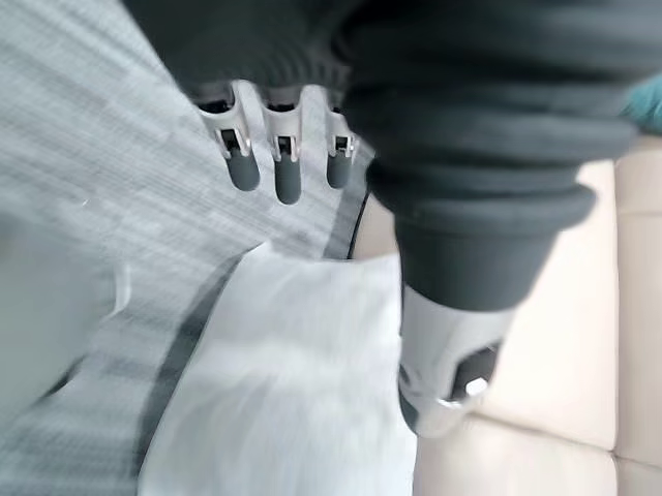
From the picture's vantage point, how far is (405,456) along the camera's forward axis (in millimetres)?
264

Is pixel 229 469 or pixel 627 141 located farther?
pixel 229 469

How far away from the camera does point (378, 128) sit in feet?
0.198

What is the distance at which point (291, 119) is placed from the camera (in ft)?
0.447

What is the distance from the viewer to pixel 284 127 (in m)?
0.139

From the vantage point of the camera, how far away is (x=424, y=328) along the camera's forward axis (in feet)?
0.267

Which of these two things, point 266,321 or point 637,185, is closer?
point 266,321

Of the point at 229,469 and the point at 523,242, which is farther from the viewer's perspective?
the point at 229,469

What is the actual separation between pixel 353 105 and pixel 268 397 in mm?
318

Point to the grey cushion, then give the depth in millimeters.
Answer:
(300, 382), 309 millimeters

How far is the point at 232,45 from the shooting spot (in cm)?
7.5

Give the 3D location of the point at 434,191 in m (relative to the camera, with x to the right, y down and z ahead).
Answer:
(0.019, -0.013, 0.062)

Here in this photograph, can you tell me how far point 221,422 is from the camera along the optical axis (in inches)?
13.40

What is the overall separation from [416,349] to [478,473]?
1.121 feet

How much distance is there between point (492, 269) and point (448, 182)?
2.3 centimetres

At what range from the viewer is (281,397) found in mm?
312

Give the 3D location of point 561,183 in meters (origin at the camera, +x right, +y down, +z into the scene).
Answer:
(0.044, -0.015, 0.063)

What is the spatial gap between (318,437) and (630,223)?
3.197ft
